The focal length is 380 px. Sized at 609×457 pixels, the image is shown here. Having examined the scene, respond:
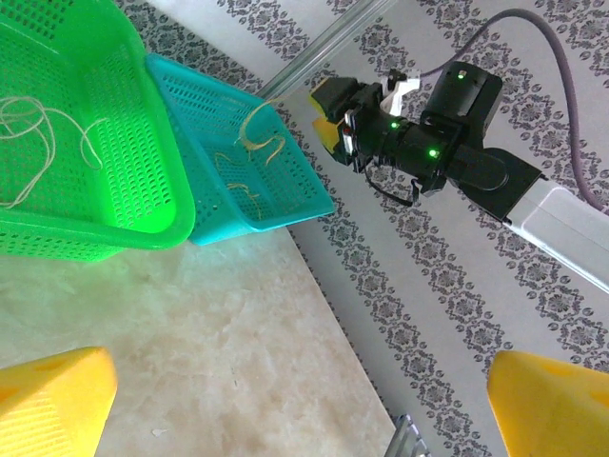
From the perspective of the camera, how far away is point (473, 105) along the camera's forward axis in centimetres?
38.7

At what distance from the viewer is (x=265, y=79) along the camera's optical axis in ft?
2.69

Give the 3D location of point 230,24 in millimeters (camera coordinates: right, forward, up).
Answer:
(-117, 645, 360)

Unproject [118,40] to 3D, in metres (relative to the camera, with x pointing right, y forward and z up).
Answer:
(-0.225, 0.463, 0.239)

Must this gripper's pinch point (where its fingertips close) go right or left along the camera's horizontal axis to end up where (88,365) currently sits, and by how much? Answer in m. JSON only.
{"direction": "left", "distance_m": 0.048}

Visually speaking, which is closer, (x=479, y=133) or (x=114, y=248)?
(x=114, y=248)

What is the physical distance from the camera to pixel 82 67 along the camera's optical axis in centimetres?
47.2

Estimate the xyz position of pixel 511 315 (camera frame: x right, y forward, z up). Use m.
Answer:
(0.374, 0.651, -0.147)

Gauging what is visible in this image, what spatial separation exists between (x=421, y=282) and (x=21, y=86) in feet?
2.21

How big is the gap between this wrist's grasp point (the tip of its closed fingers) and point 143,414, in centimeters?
29.0

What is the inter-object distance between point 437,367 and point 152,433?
0.56m

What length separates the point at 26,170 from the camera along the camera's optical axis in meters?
0.35

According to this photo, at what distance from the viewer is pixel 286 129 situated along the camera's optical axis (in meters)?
0.74

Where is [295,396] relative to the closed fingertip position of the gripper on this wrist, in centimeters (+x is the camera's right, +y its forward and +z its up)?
(-0.4, 40.0, -18.4)

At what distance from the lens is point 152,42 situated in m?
0.60

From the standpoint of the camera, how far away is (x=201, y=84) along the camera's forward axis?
55.4 centimetres

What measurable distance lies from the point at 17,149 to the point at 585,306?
2.635 feet

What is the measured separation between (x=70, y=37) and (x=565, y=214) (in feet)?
1.94

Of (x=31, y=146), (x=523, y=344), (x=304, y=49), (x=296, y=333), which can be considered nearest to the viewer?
(x=31, y=146)

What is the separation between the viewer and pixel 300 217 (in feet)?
1.82

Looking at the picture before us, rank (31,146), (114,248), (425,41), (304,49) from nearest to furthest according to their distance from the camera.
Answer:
(114,248)
(31,146)
(425,41)
(304,49)

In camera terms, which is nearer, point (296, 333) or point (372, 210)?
point (296, 333)

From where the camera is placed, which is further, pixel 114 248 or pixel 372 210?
pixel 372 210

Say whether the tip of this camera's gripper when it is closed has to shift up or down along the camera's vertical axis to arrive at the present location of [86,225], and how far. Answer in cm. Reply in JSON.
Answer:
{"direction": "up", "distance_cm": 3.9}

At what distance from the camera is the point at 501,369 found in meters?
0.09

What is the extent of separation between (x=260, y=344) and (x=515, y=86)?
0.61 m

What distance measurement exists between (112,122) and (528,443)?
47.4 cm
